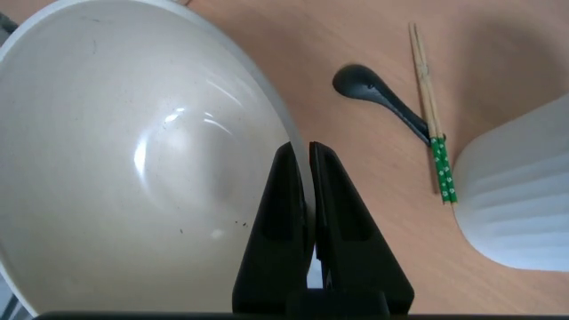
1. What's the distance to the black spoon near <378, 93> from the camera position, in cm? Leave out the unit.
30.8
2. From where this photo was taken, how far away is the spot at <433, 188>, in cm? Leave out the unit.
30.7
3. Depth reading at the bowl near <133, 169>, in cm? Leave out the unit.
16.6
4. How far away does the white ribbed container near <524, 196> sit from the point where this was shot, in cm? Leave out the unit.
22.2
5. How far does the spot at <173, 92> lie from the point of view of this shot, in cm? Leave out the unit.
15.2
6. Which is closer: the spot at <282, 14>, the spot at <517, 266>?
spot at <517, 266>
